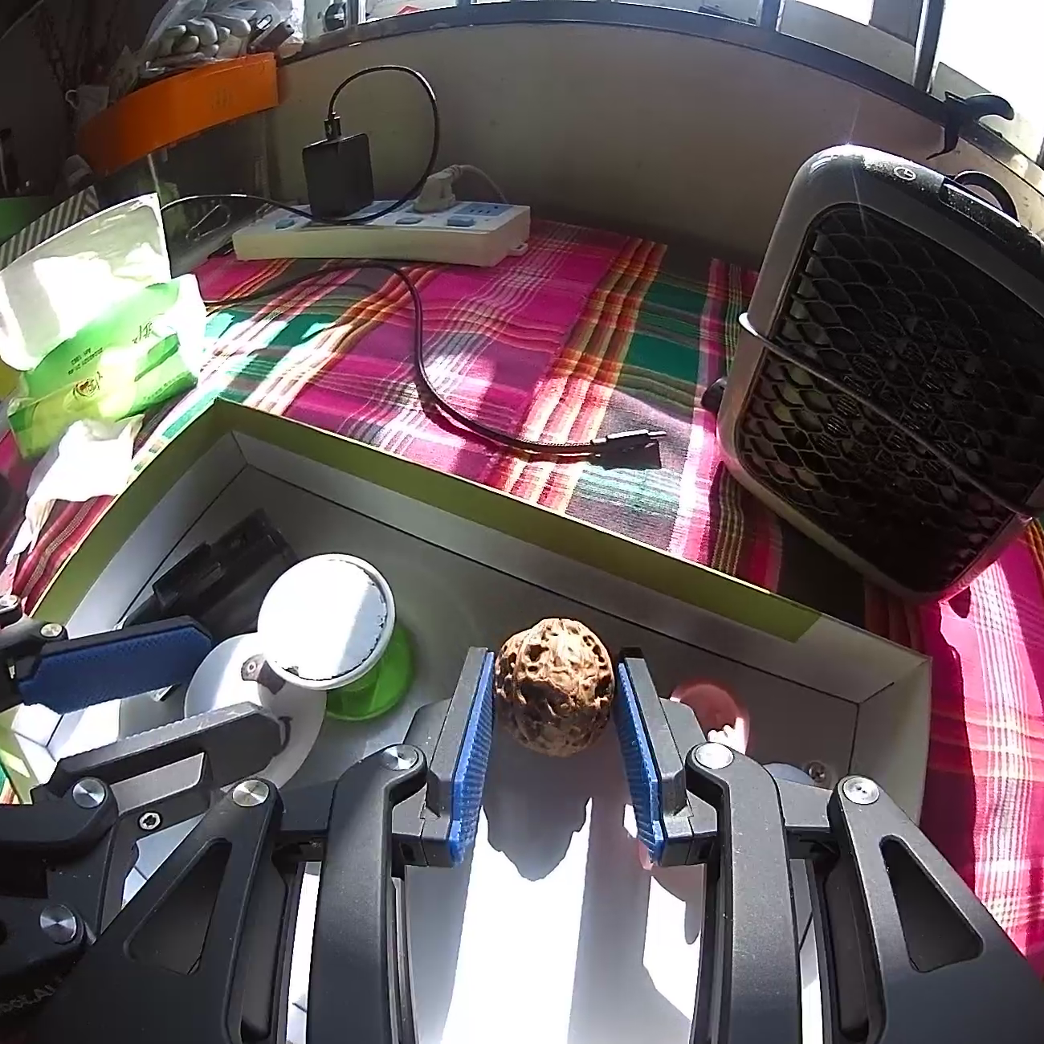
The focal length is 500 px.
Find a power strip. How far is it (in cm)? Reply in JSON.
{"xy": [465, 234], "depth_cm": 26.8}
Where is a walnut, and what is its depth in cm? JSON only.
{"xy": [554, 679], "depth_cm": 10.2}
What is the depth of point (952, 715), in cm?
12.4
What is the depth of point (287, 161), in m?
0.400
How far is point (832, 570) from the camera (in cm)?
15.4
